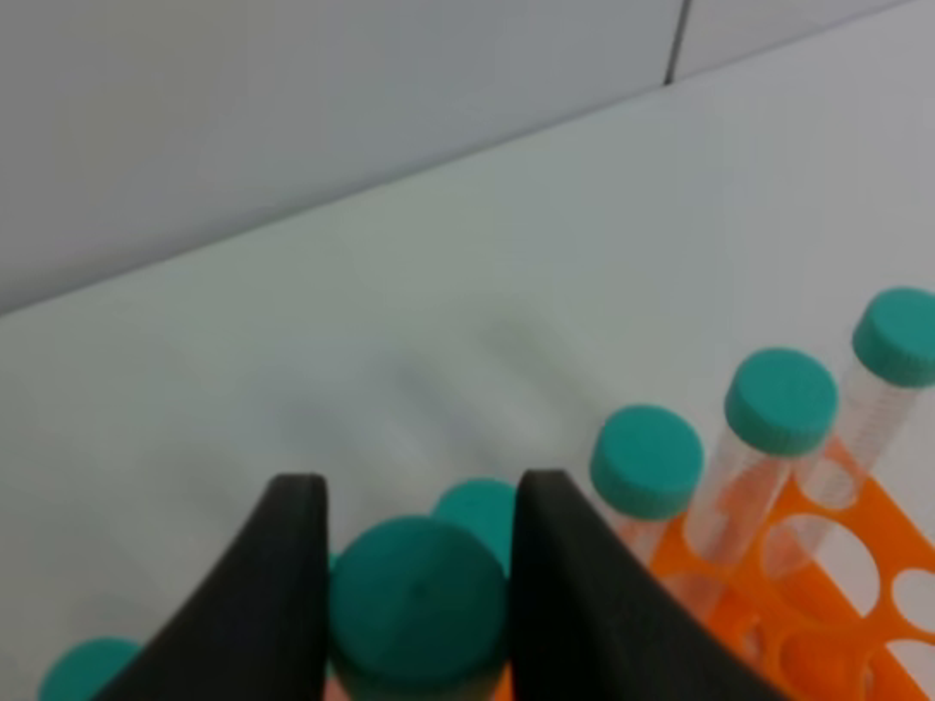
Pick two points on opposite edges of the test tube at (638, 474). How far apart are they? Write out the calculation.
Actual size ≈ 2.3 cm
Endpoints: (595, 446), (685, 506)
Size in pixels = √((685 - 595)² + (506 - 446)²) = 108 px
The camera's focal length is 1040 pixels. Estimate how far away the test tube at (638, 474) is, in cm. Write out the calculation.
Distance = focal length · actual size / size in pixels = 1040 · 2.3 / 108 = 22.1 cm
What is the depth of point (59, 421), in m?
0.357
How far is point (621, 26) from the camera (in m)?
0.458
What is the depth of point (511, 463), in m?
0.349
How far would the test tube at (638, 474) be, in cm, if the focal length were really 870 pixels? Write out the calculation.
Distance = focal length · actual size / size in pixels = 870 · 2.3 / 108 = 18.5 cm
